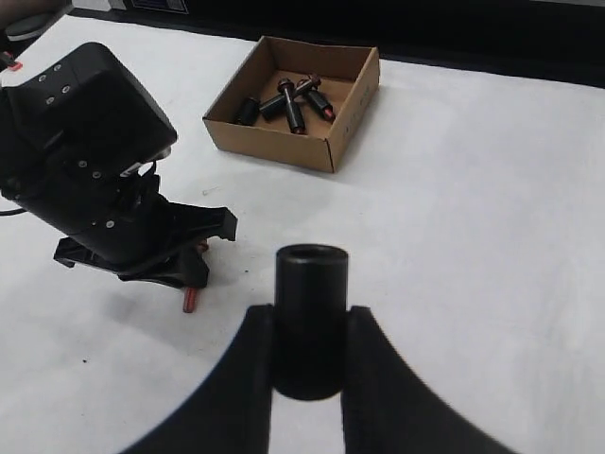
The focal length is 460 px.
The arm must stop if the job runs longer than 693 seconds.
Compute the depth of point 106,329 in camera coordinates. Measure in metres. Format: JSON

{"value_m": 0.440}

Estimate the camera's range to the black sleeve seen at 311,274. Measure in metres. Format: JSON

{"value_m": 0.105}

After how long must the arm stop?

693 seconds

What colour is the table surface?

White

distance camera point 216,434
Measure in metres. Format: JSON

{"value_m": 0.063}

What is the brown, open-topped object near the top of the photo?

A box

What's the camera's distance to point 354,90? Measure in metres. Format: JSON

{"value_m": 0.500}

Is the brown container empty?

No, there are several dark cylindrical items in it.

